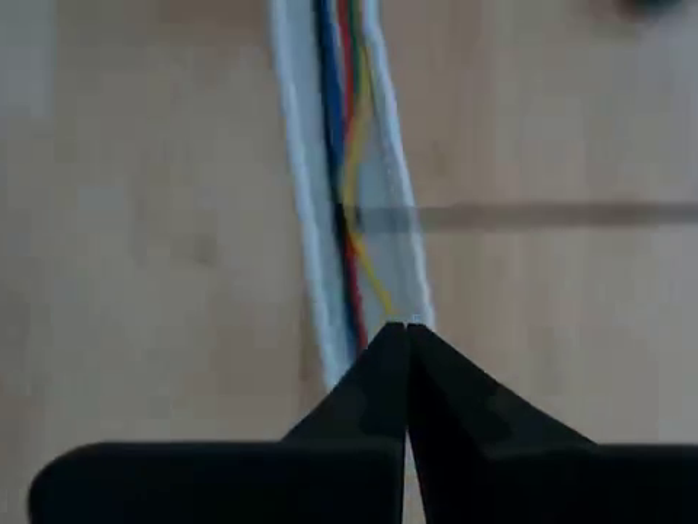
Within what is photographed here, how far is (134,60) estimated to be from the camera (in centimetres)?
27.3

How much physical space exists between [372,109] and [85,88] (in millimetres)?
164

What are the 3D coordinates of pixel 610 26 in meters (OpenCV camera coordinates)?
(0.186, -0.167, 0.327)

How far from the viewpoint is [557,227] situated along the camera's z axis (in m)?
0.292

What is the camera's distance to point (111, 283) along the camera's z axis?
25.1 centimetres

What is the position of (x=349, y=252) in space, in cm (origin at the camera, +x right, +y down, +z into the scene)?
(0.1, -0.5, 27.1)

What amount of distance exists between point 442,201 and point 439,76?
0.274 ft

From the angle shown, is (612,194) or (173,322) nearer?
(173,322)

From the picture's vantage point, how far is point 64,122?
0.262 meters

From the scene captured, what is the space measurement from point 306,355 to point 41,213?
0.522 ft

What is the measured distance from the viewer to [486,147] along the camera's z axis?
29.5 cm

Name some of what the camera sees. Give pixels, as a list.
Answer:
- cables [345,173]

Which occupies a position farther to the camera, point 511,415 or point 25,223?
point 25,223

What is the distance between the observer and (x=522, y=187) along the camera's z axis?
294mm

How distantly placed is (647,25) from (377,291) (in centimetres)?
28.2

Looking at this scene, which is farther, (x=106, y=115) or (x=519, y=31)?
(x=519, y=31)

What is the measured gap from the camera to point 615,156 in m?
0.309

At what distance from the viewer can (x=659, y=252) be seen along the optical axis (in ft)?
0.981
